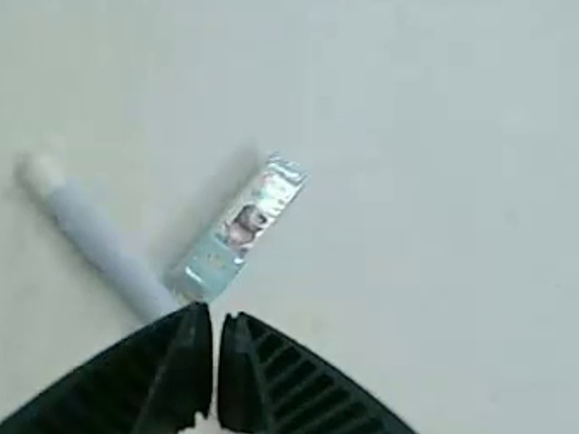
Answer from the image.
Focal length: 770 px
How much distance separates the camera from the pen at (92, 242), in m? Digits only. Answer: 0.254
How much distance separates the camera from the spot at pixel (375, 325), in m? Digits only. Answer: 0.293
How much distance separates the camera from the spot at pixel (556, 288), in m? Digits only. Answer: 0.334
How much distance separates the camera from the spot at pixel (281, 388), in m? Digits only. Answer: 0.115
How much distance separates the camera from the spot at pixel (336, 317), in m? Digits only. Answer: 0.287
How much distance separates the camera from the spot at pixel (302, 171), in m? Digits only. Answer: 0.298
